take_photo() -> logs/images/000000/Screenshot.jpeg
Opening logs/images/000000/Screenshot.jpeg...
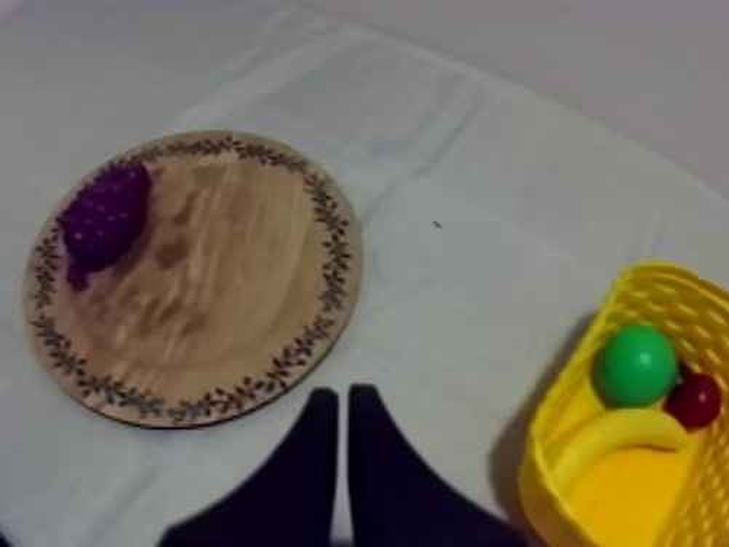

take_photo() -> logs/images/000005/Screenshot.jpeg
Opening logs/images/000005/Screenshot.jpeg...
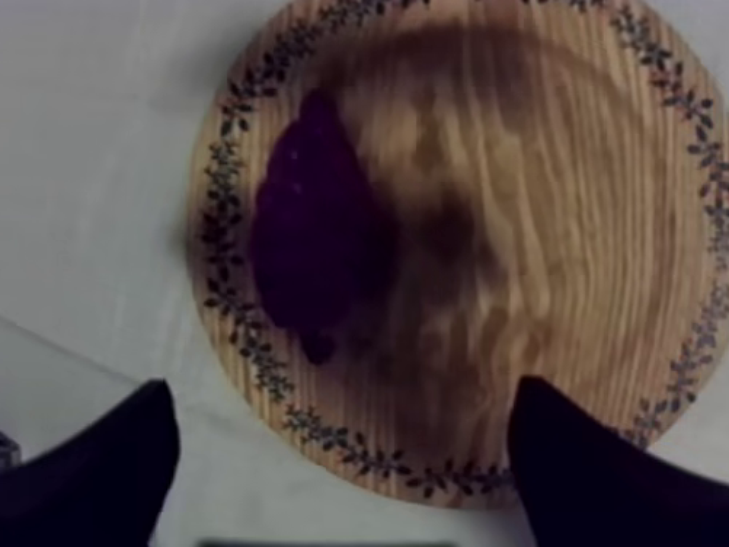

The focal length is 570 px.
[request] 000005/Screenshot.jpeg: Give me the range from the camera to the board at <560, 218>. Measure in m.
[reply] 0.276 m
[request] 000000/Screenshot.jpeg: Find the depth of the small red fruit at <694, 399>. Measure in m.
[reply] 0.389 m
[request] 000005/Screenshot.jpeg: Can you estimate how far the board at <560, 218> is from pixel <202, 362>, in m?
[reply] 0.216 m
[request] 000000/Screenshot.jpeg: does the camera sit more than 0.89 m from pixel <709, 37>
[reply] no
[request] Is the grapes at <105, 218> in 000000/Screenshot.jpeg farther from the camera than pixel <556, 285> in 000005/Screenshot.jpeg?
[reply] yes
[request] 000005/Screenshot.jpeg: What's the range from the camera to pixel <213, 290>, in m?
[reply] 0.306 m
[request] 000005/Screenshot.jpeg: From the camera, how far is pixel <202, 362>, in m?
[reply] 0.322 m
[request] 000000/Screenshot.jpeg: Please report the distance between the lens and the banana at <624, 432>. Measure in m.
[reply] 0.382 m
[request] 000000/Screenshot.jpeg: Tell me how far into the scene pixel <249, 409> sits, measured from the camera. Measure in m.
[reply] 0.401 m
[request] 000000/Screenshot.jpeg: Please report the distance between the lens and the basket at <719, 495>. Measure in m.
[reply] 0.342 m
